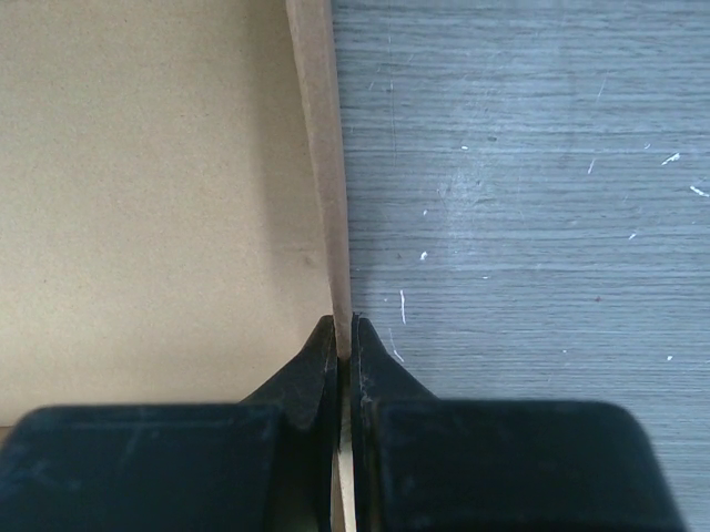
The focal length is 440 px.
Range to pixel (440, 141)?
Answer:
13.9 cm
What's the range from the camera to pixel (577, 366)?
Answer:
19.3 cm
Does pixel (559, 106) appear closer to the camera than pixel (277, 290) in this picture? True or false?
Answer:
True
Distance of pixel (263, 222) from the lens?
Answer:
15.1 cm
